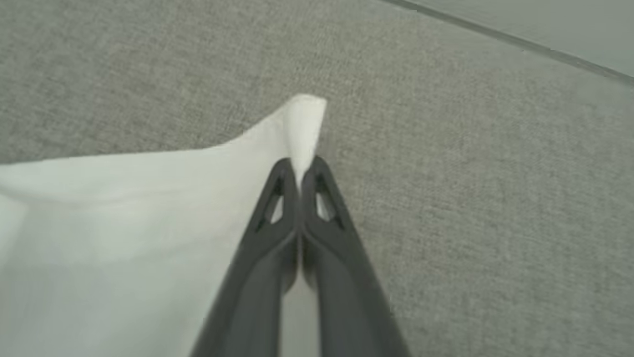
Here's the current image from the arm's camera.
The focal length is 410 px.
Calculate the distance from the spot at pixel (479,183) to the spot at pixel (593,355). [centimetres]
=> 6.8
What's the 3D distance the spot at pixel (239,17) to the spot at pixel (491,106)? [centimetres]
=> 11.3
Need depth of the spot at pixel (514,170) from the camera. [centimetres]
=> 17.2
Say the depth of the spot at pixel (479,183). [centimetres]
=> 16.4
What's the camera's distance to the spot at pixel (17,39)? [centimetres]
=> 13.2
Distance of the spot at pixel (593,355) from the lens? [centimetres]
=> 15.3
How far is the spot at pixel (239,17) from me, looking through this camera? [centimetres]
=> 16.3
